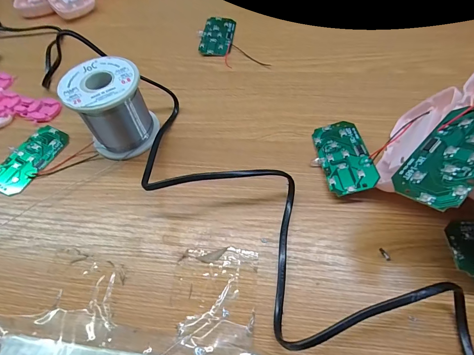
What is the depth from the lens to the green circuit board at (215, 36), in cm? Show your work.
Edge pixels: (221, 17), (213, 56)
True size across the view: about 4.9 cm
Size in the image = sqrt((221 - 213)^2 + (56 - 17)^2) = 40 px
Focal length: about 300 px
Depth = focal length * true size / size in the image = 300 * 4.9 / 40 = 36.8 cm
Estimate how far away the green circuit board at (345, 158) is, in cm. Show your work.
Edge pixels: (327, 125), (359, 192)
True size across the view: about 6.1 cm
Size in the image = sqrt((359 - 327)^2 + (192 - 125)^2) = 74 px
Depth = focal length * true size / size in the image = 300 * 6.1 / 74 = 24.7 cm
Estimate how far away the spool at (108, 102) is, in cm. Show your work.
Edge pixels: (82, 62), (147, 149)
True size across the view: about 9.5 cm
Size in the image = sqrt((147 - 82)^2 + (149 - 62)^2) = 109 px
Depth = focal length * true size / size in the image = 300 * 9.5 / 109 = 26.1 cm
